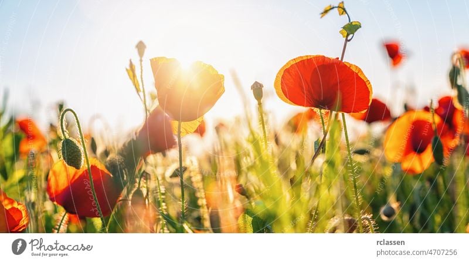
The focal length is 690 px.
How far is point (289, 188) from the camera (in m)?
0.521
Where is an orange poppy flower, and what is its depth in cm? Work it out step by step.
Position in the image: (323, 84)
Edge pixels: (277, 76), (371, 93)
Span in the image = sqrt((371 - 277)^2 + (93 - 76)^2) = 96 px
True span: about 7.0 cm
Depth = focal length * true span / span in the image = 690 * 7.0 / 96 = 50.3 cm
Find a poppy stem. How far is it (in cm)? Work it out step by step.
Position in the image: (86, 158)
Edge pixels: (67, 108), (106, 231)
Span in the image = sqrt((106 - 67)^2 + (231 - 108)^2) = 129 px
True span: about 9.6 cm
Depth = focal length * true span / span in the image = 690 * 9.6 / 129 = 51.3 cm
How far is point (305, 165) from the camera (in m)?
0.537
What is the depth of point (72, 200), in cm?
53.5
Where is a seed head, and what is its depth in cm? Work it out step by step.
Position in the image: (72, 153)
Edge pixels: (65, 138), (79, 168)
Span in the image = sqrt((79 - 65)^2 + (168 - 138)^2) = 33 px
True span: about 2.4 cm
Depth = focal length * true span / span in the image = 690 * 2.4 / 33 = 50.2 cm
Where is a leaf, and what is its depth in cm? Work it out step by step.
Position in the image: (133, 76)
Edge pixels: (129, 60), (138, 92)
Span in the image = sqrt((138 - 129)^2 + (92 - 60)^2) = 33 px
True span: about 2.6 cm
Depth = focal length * true span / span in the image = 690 * 2.6 / 33 = 54.4 cm
